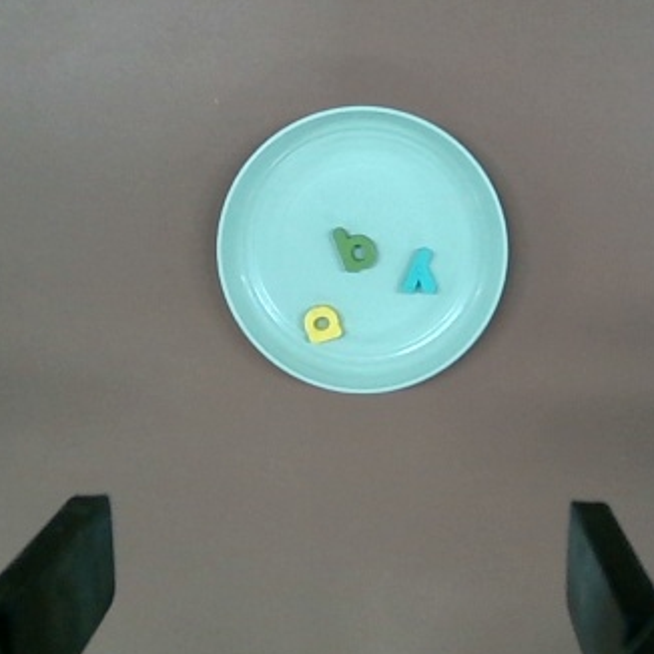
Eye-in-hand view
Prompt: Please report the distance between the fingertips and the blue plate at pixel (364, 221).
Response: about 15.4in

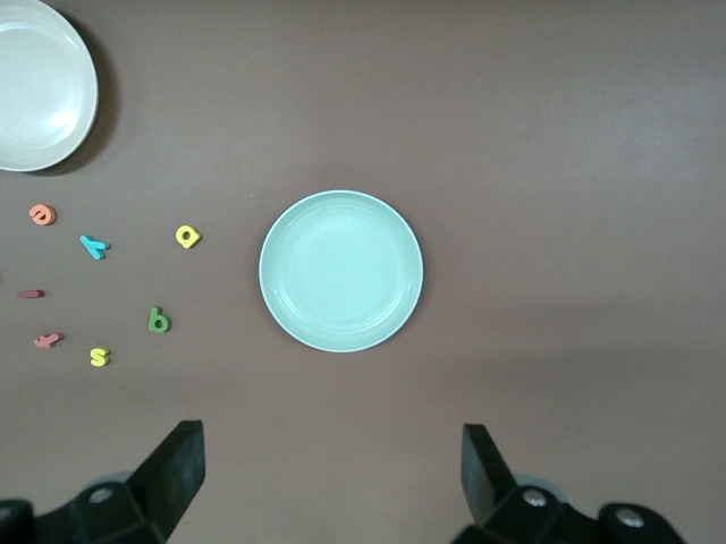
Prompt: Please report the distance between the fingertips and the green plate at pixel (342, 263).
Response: about 15.6in

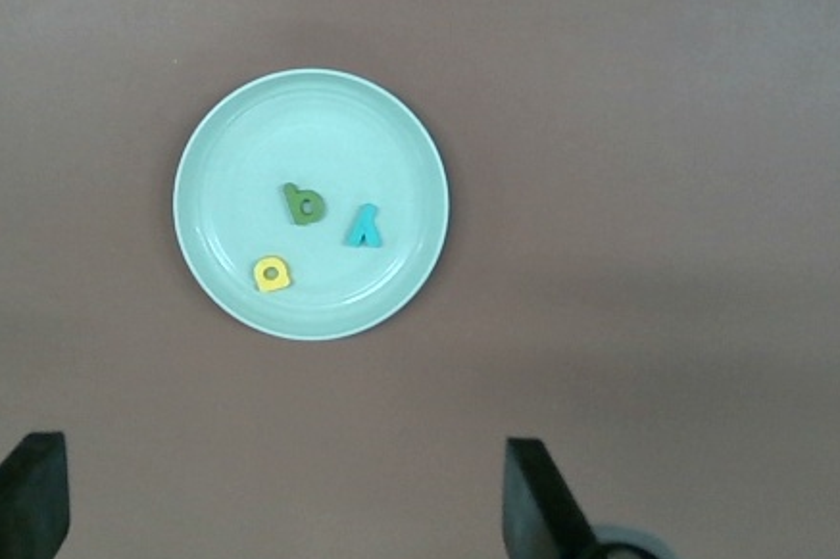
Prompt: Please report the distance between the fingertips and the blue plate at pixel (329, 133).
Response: about 15.7in

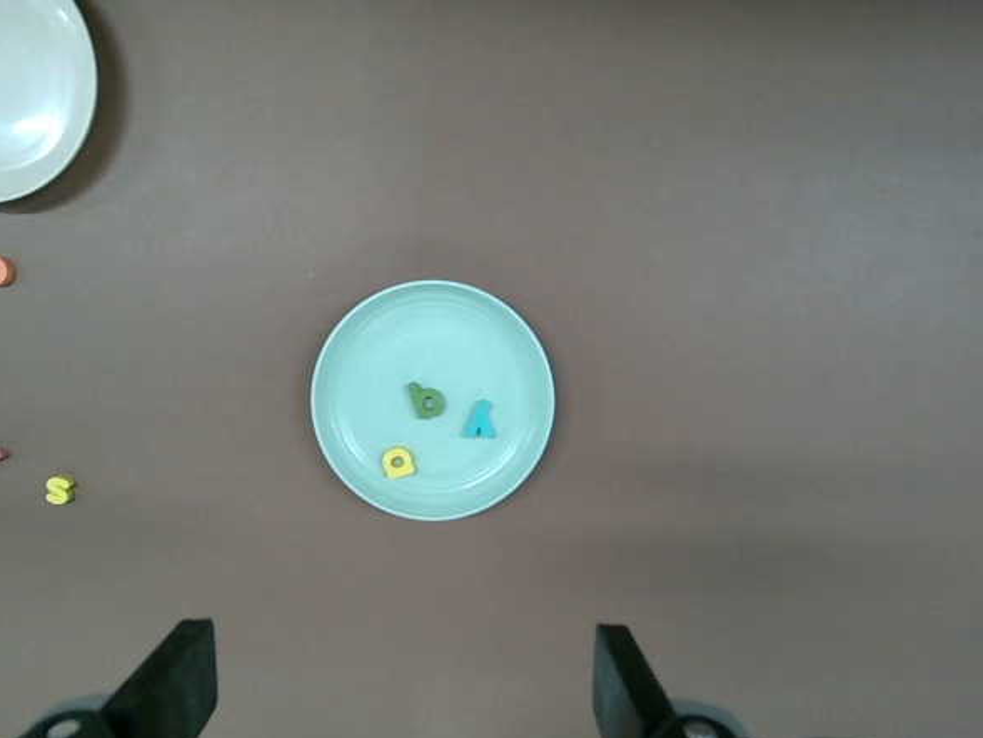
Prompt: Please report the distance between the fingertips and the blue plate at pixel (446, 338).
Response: about 15.4in

